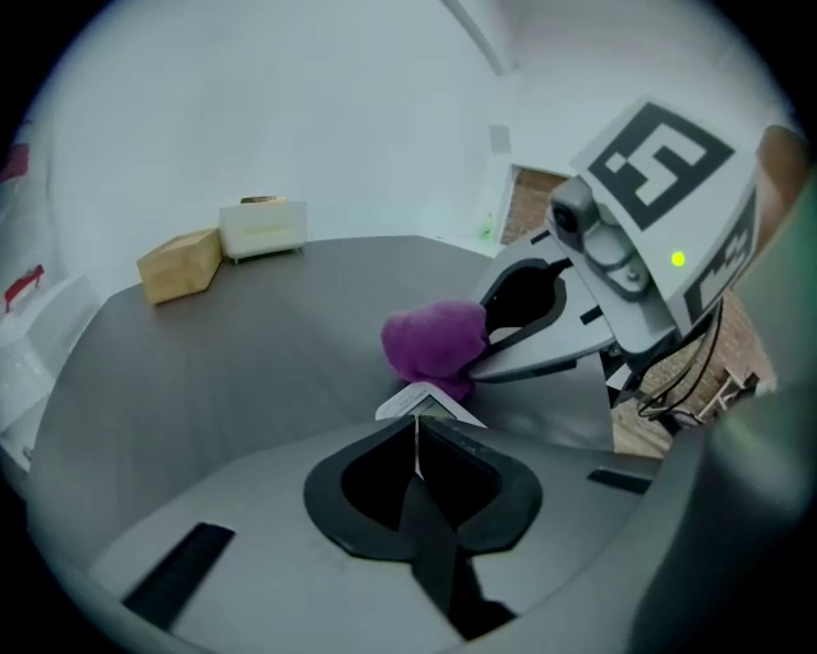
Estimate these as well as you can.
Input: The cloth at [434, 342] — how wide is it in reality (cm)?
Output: 6.3 cm.
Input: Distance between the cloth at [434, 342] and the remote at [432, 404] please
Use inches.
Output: 1.9 in.
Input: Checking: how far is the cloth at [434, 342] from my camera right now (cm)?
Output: 11.2 cm.
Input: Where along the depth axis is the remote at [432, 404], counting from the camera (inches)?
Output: 5.0 in.
